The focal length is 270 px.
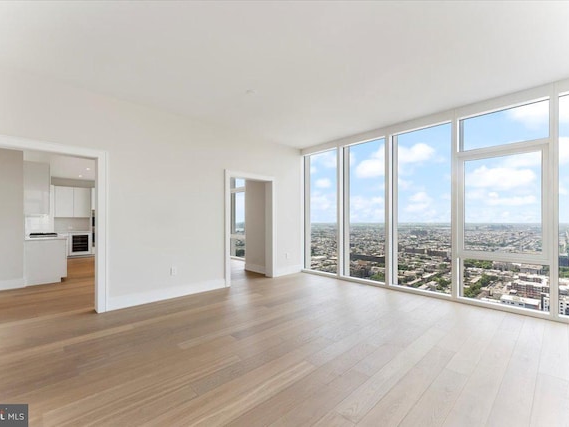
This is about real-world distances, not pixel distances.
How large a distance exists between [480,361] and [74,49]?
4553 millimetres

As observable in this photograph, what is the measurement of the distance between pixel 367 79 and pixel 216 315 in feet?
10.9

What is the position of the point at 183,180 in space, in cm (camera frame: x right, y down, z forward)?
(-158, -52, 419)

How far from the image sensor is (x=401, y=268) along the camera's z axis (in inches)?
182

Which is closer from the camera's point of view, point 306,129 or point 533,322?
point 533,322

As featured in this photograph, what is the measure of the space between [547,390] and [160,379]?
9.10 ft

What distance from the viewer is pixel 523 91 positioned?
11.3 feet

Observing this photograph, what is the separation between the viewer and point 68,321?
3.11 m

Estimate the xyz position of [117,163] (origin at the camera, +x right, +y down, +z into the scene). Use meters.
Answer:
(-2.23, -0.67, 3.55)

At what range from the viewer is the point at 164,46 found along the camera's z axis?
2.46 meters

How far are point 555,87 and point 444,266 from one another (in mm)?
2571

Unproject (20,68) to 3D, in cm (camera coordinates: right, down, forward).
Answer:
(-280, -154, 281)

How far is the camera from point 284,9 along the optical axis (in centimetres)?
204

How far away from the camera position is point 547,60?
2.79m

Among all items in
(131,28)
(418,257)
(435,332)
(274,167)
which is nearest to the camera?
(131,28)

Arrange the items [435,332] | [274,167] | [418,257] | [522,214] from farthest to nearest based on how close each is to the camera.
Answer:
1. [274,167]
2. [418,257]
3. [522,214]
4. [435,332]

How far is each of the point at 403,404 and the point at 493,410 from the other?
54 cm

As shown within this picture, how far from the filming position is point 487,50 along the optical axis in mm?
2587

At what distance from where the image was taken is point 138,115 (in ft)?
12.3

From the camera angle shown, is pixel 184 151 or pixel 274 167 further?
pixel 274 167

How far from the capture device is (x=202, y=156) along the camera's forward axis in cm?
442

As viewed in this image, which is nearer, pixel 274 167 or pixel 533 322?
pixel 533 322

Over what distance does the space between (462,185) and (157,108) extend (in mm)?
4577
